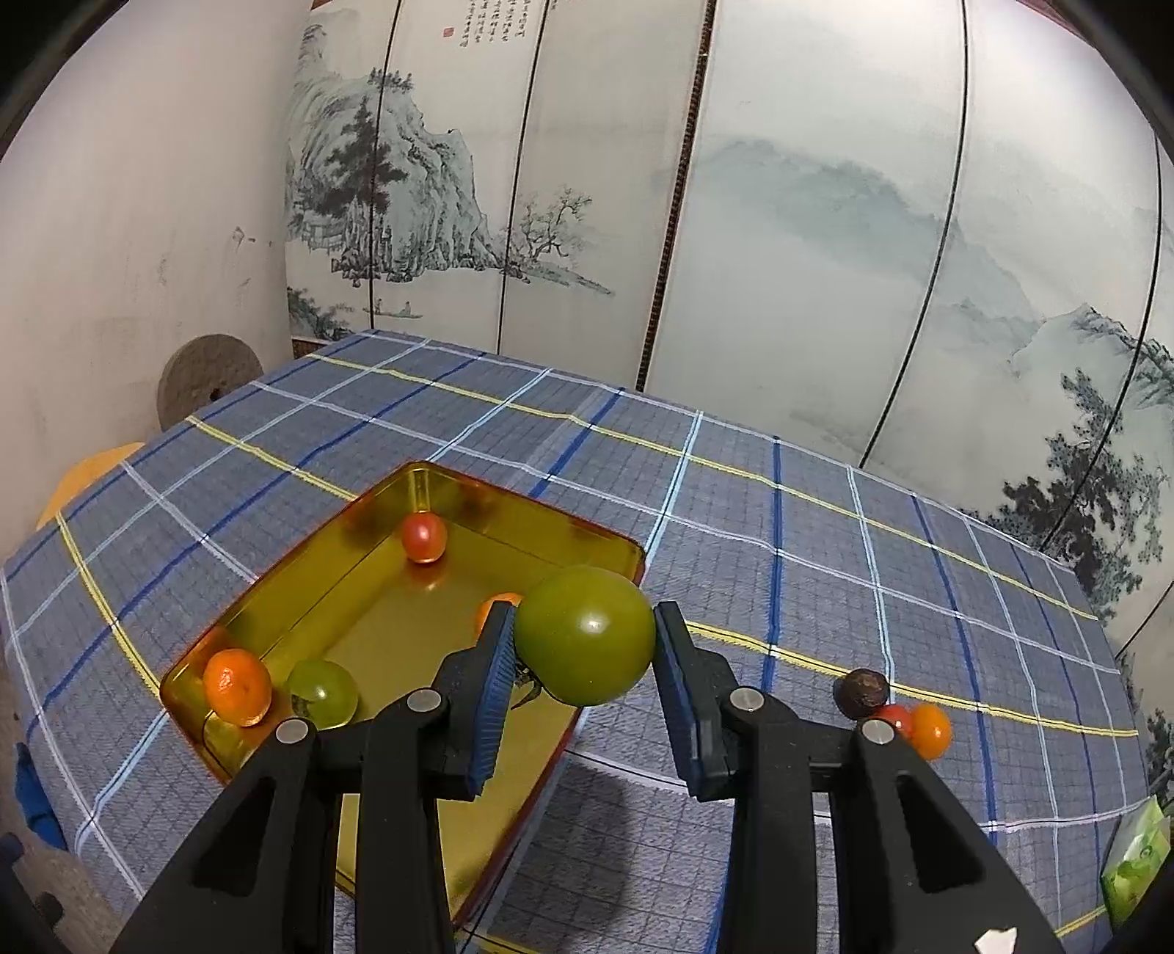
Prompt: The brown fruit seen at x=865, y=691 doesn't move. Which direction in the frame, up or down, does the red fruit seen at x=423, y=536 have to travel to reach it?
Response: down

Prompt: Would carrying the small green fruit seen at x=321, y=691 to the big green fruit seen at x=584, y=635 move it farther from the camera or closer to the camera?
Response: closer

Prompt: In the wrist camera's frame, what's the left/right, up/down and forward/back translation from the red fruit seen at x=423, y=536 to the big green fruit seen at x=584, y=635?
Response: right by 104 mm; down by 6 mm; back by 181 mm

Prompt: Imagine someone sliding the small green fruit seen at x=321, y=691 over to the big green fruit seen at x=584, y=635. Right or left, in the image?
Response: right

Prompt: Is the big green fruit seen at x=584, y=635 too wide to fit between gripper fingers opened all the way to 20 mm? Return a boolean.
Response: true

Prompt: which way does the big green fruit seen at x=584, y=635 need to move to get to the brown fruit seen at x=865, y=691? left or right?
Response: right

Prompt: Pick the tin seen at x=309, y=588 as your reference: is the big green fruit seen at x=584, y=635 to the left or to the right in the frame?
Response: right

